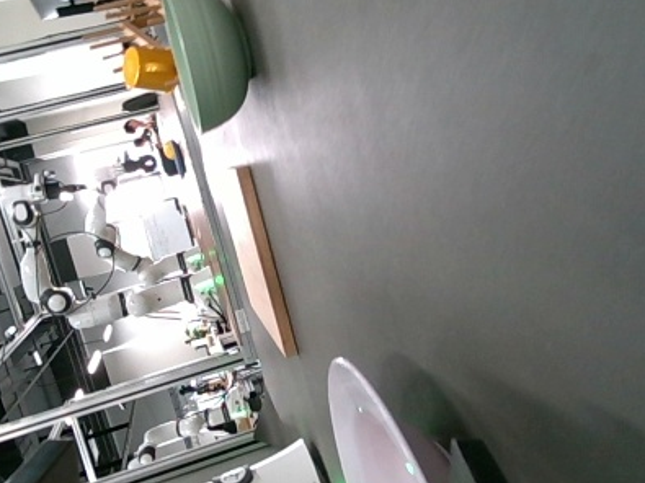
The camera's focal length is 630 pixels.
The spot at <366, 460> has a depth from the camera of 38.4 centimeters.
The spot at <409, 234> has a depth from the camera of 28.8 centimeters.
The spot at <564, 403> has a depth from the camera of 19.9 centimeters.
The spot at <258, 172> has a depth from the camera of 65.1 centimeters.
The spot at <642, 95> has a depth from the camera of 13.2 centimeters.
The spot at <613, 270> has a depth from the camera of 15.8 centimeters.
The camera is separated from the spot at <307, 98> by 38.7 centimeters.
